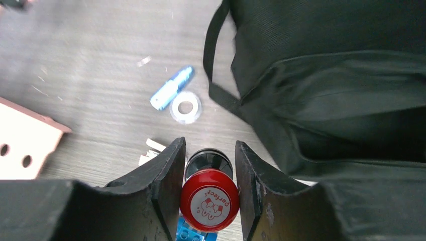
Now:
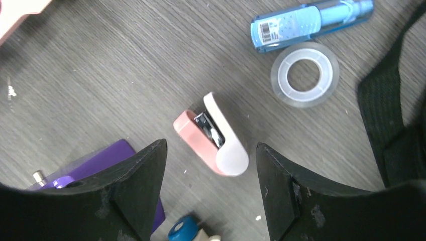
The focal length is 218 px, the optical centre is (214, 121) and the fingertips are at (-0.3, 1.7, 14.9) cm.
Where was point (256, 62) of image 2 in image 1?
[162, 114]
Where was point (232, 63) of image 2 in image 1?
[153, 122]
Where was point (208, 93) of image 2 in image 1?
[147, 139]
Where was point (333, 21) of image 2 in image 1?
[181, 81]
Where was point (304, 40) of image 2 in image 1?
[176, 94]
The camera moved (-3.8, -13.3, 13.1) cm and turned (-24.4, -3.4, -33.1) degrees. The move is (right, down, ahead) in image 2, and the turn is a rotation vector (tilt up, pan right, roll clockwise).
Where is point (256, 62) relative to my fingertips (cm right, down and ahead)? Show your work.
In image 1: (162, 114)
Lens distortion: small
Without the rotation = (162, 114) rotated by (24.4, 3.4, 33.1) degrees = (211, -9)
Shift in y = -9 − 62 = -71 px
Pixels from centre = -9 − 121 = -130 px
Depth = (focal length × move down − pixels from centre × move ahead) ÷ shift = (218 × (-13.3) − (-130) × 13.1) ÷ (-71) = (-2899.4 − (-1703)) ÷ (-71) = -1196.4 ÷ (-71) = 16.9 cm
Right of the camera = (x − centre x) × depth ÷ focal length = (256 − 214) × 16.9 ÷ 218 = 3.3 cm
Down from the camera = (y − centre y) × depth ÷ focal length = (62 − 121) × 16.9 ÷ 218 = -4.6 cm
From the fingertips = (right, down, depth) − fingertips = (3.3, -4.6, 16.9) − (-0.3, 1.7, 14.9) = (3.6, -6.3, 2.0) cm
Would the fingertips close on that exact spot? no
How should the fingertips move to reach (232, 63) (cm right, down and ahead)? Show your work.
In image 1: (153, 122)
Lens distortion: small
Without the rotation = (153, 122) rotated by (24.4, 3.4, 33.1) degrees = (198, -6)
Shift in y = -6 − 63 = -69 px
Pixels from centre = -6 − 121 = -127 px
Depth = (focal length × move down − pixels from centre × move ahead) ÷ shift = (218 × (-13.3) − (-127) × 13.1) ÷ (-69) = (-2899.4 − (-1663.7)) ÷ (-69) = -1235.7 ÷ (-69) = 17.9 cm
Right of the camera = (x − centre x) × depth ÷ focal length = (232 − 214) × 17.9 ÷ 218 = 1.5 cm
Down from the camera = (y − centre y) × depth ÷ focal length = (63 − 121) × 17.9 ÷ 218 = -4.8 cm
From the fingertips = (right, down, depth) − fingertips = (1.5, -4.8, 17.9) − (-0.3, 1.7, 14.9) = (1.8, -6.5, 3.0) cm
Would the fingertips close on that exact spot? no
